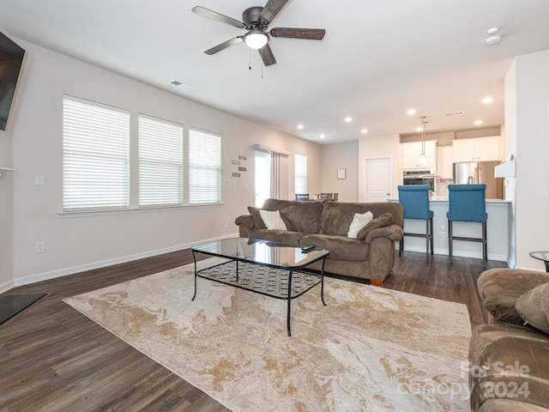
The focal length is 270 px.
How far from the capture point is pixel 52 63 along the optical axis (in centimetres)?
334

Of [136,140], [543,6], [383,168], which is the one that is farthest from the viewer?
[383,168]

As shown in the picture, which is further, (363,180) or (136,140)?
(363,180)

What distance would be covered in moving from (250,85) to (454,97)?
3650mm

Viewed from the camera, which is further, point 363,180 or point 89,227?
point 363,180

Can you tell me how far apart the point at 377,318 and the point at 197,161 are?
13.9 feet

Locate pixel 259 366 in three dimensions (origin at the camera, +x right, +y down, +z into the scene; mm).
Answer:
(-93, 993, 1672)

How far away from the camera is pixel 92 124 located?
12.3ft

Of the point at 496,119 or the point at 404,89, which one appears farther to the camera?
the point at 496,119

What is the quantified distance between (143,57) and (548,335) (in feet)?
14.4

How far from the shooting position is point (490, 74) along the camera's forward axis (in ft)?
13.0

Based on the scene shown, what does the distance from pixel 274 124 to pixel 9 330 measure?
19.9 feet

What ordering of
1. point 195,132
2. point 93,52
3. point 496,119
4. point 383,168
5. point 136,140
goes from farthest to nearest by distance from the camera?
point 383,168
point 496,119
point 195,132
point 136,140
point 93,52

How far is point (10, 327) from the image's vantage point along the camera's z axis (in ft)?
7.09

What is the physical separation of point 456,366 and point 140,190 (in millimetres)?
4432

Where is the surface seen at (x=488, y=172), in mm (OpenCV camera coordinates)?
(5291, -838, 6695)

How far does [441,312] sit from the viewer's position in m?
2.44

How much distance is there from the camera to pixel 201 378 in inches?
61.9

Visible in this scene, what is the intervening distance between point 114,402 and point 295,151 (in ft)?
24.9

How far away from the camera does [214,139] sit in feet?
18.5

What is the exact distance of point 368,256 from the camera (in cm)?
317

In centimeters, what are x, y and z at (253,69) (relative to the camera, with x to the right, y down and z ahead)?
(-30, -193, 382)

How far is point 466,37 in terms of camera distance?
9.91ft
